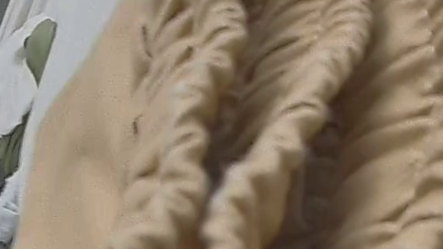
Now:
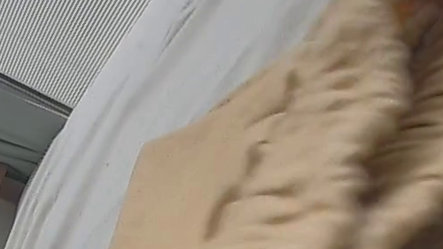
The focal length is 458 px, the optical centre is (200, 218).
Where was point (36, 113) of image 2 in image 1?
out of view
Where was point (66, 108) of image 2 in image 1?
out of view
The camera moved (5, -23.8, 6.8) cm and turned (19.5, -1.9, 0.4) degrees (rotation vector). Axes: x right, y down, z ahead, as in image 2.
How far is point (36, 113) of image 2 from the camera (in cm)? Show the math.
Same point in image 1: out of view, so can't triangulate
Estimated depth ≈ 121.5 cm
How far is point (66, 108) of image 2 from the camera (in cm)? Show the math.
Same point in image 1: out of view, so can't triangulate
Estimated depth ≈ 127.8 cm
